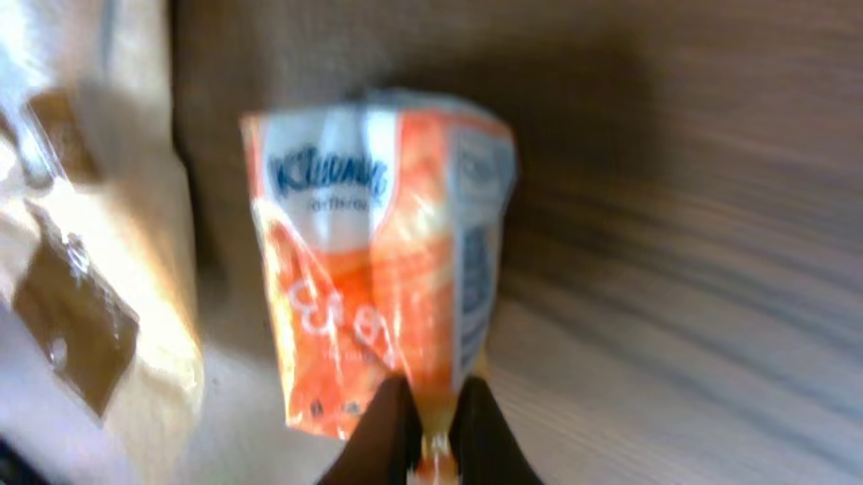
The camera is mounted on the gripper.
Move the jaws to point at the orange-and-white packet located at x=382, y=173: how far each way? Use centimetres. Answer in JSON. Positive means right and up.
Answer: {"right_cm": -0.8, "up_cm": 5.0}
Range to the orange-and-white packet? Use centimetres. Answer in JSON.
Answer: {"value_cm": 7.6}
